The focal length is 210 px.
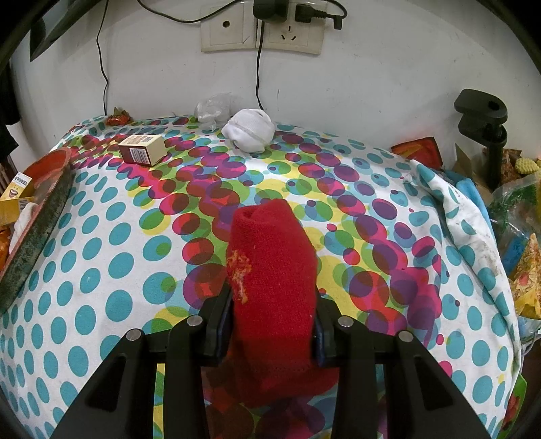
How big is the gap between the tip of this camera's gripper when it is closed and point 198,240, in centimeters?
6.3

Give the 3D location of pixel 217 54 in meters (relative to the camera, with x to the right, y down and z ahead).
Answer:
(-0.074, -0.248, 0.212)

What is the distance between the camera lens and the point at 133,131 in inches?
10.90

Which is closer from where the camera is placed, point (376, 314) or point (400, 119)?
point (376, 314)

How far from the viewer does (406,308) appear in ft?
0.372

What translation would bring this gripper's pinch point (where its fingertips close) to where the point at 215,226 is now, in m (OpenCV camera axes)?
(-0.043, -0.039, 0.027)

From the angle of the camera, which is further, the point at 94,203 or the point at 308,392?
the point at 94,203

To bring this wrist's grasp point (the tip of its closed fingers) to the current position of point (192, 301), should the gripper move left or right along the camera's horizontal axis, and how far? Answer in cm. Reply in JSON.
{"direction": "left", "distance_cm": 4.9}

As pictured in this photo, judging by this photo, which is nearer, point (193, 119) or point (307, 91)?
point (307, 91)

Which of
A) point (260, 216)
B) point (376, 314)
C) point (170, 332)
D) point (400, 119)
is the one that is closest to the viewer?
point (170, 332)

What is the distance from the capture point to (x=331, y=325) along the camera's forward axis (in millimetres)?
75

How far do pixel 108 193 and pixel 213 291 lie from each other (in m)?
0.172

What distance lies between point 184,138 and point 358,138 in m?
0.246

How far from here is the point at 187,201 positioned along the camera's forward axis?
0.172 metres

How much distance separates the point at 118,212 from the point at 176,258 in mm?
90

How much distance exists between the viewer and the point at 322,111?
0.250 m

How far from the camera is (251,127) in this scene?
0.196 m

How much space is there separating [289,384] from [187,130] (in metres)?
0.313

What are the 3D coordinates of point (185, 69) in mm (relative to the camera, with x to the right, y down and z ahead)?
(-132, -250, 233)

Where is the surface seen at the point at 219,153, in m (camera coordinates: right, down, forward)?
(-0.057, -0.086, 0.221)

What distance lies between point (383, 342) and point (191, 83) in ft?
1.232

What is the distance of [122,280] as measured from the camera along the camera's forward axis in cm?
12.1

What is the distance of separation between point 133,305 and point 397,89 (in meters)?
0.359

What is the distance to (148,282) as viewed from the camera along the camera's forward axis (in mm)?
122

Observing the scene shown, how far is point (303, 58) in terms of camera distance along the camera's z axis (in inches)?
7.80

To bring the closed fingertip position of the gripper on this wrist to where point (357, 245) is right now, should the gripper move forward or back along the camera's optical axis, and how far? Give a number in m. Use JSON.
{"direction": "forward", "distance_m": 0.021}

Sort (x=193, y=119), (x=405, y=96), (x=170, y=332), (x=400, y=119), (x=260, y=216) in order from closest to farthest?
1. (x=170, y=332)
2. (x=260, y=216)
3. (x=405, y=96)
4. (x=400, y=119)
5. (x=193, y=119)
